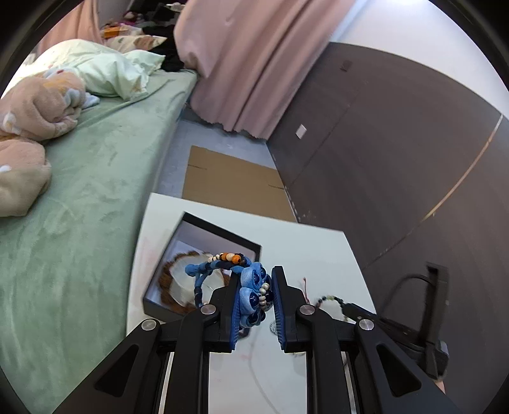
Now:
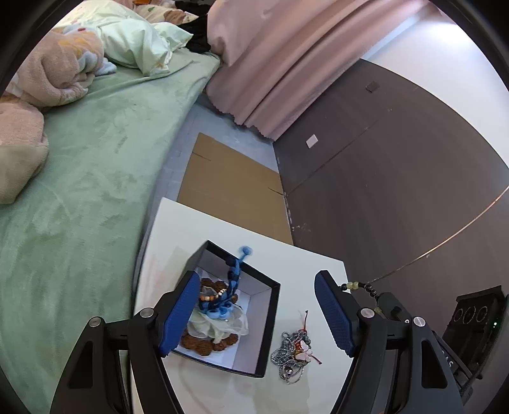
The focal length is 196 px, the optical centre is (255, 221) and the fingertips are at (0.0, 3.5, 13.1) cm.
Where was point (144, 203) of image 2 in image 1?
[136, 200]
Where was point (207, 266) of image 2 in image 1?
[192, 240]
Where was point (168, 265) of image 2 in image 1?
[158, 245]
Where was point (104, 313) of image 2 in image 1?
[104, 290]
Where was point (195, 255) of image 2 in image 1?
[175, 229]
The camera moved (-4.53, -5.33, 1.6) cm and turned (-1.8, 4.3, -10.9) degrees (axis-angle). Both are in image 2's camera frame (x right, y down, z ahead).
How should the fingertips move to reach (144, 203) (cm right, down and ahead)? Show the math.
Match in image 1: (136, 200)
Lens distortion: too large to triangulate
Depth: about 23.7 cm
Right of the camera: about -15.3 cm
Down from the camera: about -2.4 cm
Offset = (right, down, depth) - fingertips = (-15.3, -2.4, 23.7) - (0.0, 3.5, 13.1) = (-15.3, -5.9, 10.6) cm
Between the fingers? no
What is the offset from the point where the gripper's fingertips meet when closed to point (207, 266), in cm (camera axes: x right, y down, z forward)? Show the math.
Match in image 1: (192, 240)
Lens distortion: small
Without the rotation = (192, 240) rotated by (1.8, -4.3, 10.9) degrees = (174, 220)
Parallax in y = 220 - 266 = -46 px
Pixels from centre = 220 - 221 = -1 px
Depth = (focal length * move down - pixels from centre * move ahead) / parallax = (196 * (-5.33) - (-1) * 1.6) / (-46) = (-1044.68 - (-1.6)) / (-46) = -1043.08 / (-46) = 22.7 cm
Right of the camera: about -5.8 cm
Down from the camera: about 5.4 cm
Offset = (right, down, depth) - fingertips = (-5.8, 5.4, 22.7) - (0.0, 3.5, 13.1) = (-5.8, 1.9, 9.6) cm
Between the fingers? no
